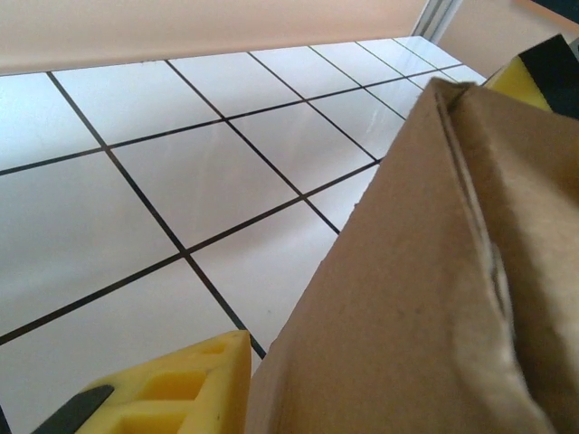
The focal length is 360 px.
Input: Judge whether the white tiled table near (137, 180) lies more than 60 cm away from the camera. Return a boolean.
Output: False
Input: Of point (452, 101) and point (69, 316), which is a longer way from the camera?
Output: Point (69, 316).
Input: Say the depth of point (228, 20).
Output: 38.9 cm.
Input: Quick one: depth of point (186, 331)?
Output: 17.8 cm.
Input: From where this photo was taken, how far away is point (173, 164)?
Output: 25.1 cm.
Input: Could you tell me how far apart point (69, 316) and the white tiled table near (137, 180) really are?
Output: 9.6 cm.
